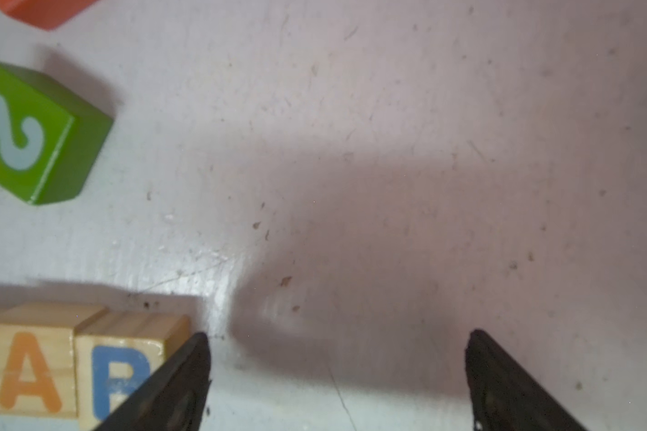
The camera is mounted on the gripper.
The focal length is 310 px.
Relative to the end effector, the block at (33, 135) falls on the left.
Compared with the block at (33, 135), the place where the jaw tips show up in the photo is lower.
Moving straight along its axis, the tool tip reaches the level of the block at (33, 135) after 2.2 cm.
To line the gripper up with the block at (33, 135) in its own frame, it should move 9.3 cm left and 5.7 cm up.
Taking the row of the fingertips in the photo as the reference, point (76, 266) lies above it.
